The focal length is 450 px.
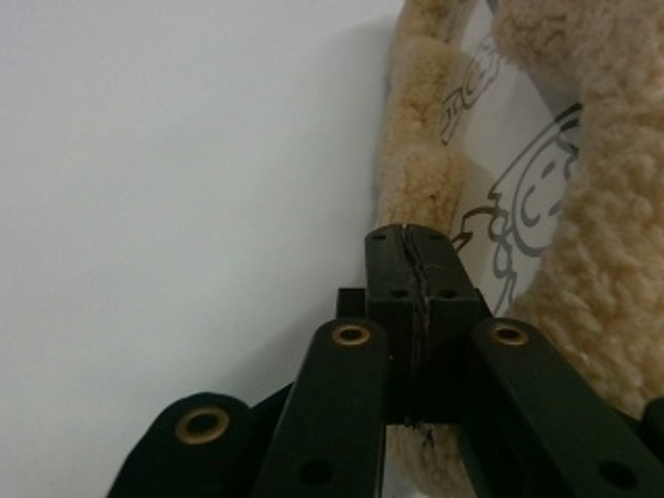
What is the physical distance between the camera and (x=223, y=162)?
0.706 ft

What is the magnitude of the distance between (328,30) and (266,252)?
7.69 inches

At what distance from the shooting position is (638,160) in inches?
3.08

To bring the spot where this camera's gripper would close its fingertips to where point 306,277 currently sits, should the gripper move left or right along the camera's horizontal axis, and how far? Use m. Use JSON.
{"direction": "left", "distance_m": 0.027}

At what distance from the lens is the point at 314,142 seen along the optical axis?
0.23m

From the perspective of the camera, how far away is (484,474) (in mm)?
69

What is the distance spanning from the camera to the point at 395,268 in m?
0.09

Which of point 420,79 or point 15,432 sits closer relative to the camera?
point 15,432

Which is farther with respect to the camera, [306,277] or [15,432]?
[306,277]

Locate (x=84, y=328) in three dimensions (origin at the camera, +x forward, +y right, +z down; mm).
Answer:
(157, -84, 27)

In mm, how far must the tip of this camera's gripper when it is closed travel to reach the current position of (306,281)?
69

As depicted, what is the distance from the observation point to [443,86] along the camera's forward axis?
0.651ft

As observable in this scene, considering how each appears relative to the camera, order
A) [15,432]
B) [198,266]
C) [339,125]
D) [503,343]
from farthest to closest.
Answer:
[339,125], [198,266], [15,432], [503,343]

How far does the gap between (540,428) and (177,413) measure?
0.05 metres

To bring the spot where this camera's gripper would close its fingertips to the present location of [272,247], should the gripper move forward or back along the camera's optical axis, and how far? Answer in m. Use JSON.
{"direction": "forward", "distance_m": 0.072}

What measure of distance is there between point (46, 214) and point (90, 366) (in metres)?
0.07

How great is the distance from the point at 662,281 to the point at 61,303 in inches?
6.94

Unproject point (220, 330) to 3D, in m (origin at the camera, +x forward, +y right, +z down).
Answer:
(0.160, -0.039, 0.029)

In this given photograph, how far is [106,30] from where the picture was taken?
28.3 cm

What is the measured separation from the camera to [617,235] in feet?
0.26

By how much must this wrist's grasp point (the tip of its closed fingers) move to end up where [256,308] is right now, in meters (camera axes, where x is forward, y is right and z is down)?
(0.054, -0.044, 0.014)

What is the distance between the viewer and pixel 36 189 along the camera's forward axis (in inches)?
7.72

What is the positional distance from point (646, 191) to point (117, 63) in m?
0.27

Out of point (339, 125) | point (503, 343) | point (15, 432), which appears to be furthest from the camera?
point (339, 125)

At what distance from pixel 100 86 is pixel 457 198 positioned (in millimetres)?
199

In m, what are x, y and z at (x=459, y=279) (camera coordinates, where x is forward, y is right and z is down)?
(0.088, 0.025, 0.006)

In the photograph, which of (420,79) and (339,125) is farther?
(339,125)
